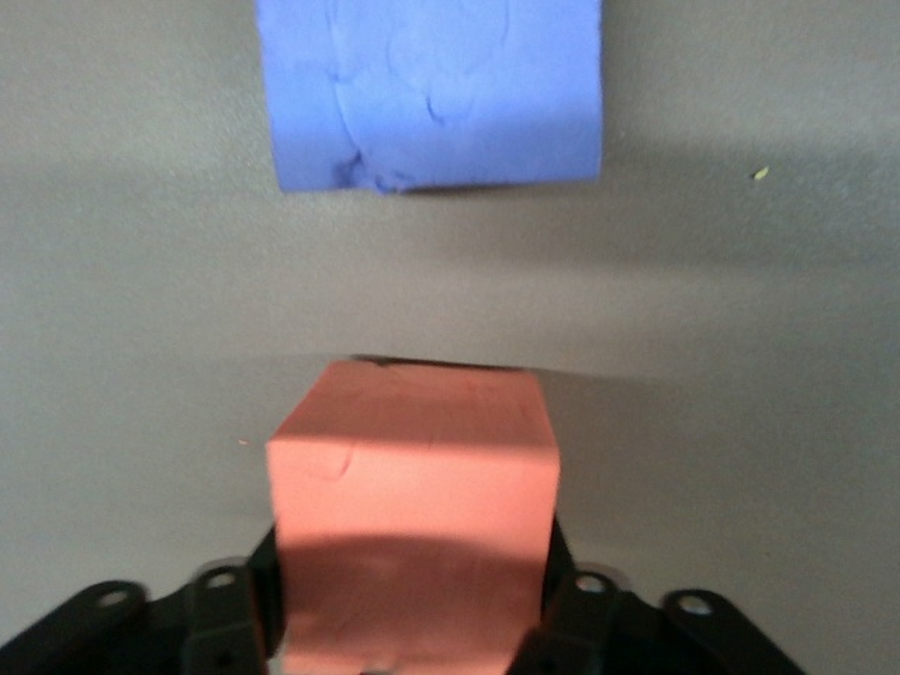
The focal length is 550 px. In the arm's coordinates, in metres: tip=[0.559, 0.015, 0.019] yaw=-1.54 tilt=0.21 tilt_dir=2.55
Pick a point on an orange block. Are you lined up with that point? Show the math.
Orange block: at (411, 478)
Spot straight below the gripper: (420, 549)
Offset right in the picture ≈ 0.006 m
Offset up in the picture ≈ 0.044 m
Picture right, in the arm's axes = (cos(yaw), sin(yaw)) = (cos(-1.54), sin(-1.54)) = (0.031, -1.000)
Picture up, in the arm's axes = (-sin(yaw), cos(yaw)) = (1.000, 0.031)
Move = offset right × picture right + offset up × picture up = 0.006 × (0.031, -1.000) + 0.044 × (1.000, 0.031) = (0.044, -0.005) m
Goal = tip + move = (0.559, 0.015) + (0.044, -0.005) = (0.603, 0.010) m
Distance to move = √(0.044² + (-0.005)²) = 0.044 m
Lined up (within 0.02 m)? 0.044 ≥ 0.02, so no
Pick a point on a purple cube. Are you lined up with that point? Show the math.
Purple cube: at (429, 93)
Spot straight below the gripper: (420, 549)
Offset right in the picture ≈ 0.014 m
Offset up in the picture ≈ 0.121 m
Picture right, in the arm's axes = (cos(yaw), sin(yaw)) = (cos(-1.54), sin(-1.54)) = (0.031, -1.000)
Picture up, in the arm's axes = (-sin(yaw), cos(yaw)) = (1.000, 0.031)
Move = offset right × picture right + offset up × picture up = 0.014 × (0.031, -1.000) + 0.121 × (1.000, 0.031) = (0.121, -0.010) m
Goal = tip + move = (0.559, 0.015) + (0.121, -0.010) = (0.680, 0.005) m
Distance to move = √(0.121² + (-0.010)²) = 0.121 m
Lined up (within 0.02 m)? 0.121 ≥ 0.02, so no
